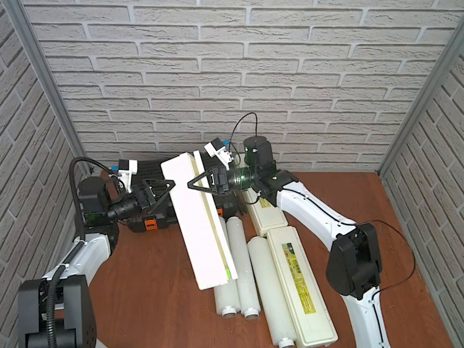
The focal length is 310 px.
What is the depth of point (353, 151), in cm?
120.7
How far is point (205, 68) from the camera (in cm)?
95.2
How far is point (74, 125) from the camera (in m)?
1.11
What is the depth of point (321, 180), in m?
1.22
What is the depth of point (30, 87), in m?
0.90
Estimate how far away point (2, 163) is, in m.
0.78
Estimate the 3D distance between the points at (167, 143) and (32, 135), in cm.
44.4
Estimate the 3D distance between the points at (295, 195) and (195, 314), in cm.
45.6
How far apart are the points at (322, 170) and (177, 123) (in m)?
0.62
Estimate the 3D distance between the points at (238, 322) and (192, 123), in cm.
68.5
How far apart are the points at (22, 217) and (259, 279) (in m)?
0.69
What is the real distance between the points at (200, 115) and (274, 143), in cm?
30.2
